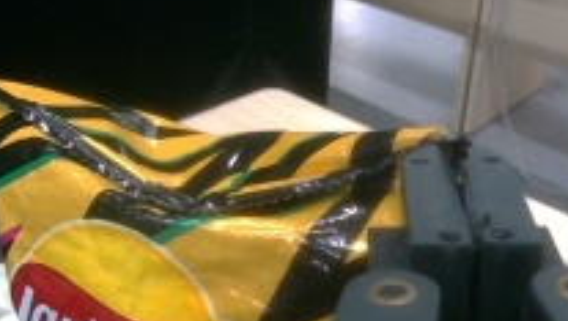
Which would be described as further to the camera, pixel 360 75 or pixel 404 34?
pixel 404 34

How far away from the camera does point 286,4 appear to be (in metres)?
1.517

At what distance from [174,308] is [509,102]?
6.533ft

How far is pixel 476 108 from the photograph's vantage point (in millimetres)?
1803

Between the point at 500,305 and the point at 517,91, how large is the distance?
6.693 ft

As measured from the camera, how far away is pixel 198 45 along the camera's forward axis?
1.601 m

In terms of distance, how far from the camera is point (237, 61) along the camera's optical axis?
1666mm

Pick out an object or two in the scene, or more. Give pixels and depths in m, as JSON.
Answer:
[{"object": "crisp bag", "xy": [155, 237], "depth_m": 0.133}]

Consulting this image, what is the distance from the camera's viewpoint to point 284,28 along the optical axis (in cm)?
155.8

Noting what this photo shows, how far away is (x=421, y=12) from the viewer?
1.784m

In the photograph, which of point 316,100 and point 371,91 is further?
point 371,91

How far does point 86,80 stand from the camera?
144.9 cm

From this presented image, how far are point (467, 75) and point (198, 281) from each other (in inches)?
68.14

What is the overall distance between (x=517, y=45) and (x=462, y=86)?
222mm

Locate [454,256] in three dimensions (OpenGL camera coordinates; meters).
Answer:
(0.023, -0.013, -0.078)

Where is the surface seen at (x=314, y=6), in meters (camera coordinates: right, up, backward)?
(0.077, 0.375, -1.463)

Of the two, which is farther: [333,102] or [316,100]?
[333,102]

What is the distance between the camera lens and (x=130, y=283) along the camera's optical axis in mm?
135
